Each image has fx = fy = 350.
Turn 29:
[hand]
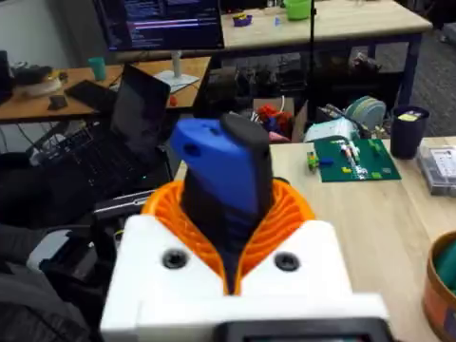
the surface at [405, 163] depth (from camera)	77.7 cm
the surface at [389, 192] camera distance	70.5 cm
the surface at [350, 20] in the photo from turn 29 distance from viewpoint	224.2 cm
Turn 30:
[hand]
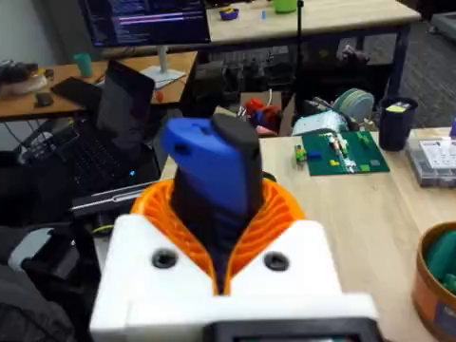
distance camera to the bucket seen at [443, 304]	41.6 cm
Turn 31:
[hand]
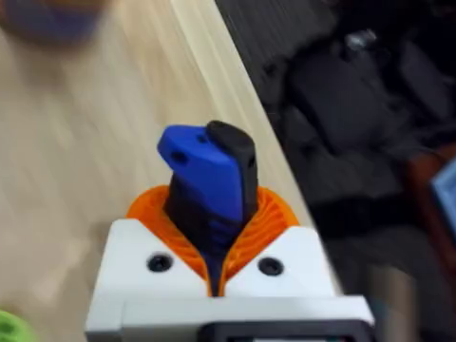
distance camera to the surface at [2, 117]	30.6 cm
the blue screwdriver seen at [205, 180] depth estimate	15.4 cm
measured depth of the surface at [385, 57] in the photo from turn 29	361.5 cm
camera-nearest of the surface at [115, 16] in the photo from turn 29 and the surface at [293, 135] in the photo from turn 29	the surface at [293, 135] in the photo from turn 29
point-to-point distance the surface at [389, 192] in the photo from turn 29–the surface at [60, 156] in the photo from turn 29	85.4 cm
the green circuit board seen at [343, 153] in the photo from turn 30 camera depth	79.9 cm
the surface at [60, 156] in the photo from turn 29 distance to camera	98.2 cm
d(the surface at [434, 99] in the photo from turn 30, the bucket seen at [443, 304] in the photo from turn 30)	283.8 cm
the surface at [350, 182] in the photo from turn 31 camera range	201.3 cm
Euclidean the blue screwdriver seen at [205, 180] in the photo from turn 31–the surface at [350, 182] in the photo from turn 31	198.5 cm
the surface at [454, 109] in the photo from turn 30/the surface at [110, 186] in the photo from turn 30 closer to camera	the surface at [110, 186] in the photo from turn 30
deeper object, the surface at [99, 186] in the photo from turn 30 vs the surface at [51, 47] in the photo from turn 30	the surface at [51, 47] in the photo from turn 30
